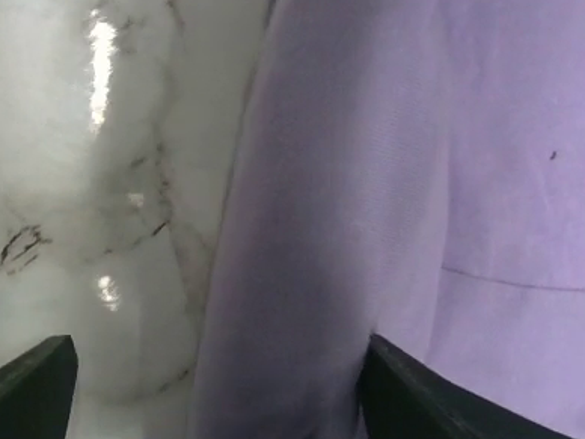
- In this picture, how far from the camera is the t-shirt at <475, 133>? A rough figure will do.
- 192 millimeters
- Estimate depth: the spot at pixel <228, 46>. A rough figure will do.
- 167 millimeters
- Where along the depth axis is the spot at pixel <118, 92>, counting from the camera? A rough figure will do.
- 153 millimeters
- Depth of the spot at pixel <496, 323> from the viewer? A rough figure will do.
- 197 millimeters
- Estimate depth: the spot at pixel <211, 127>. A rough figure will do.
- 165 millimeters
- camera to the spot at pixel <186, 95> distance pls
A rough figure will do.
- 162 millimeters
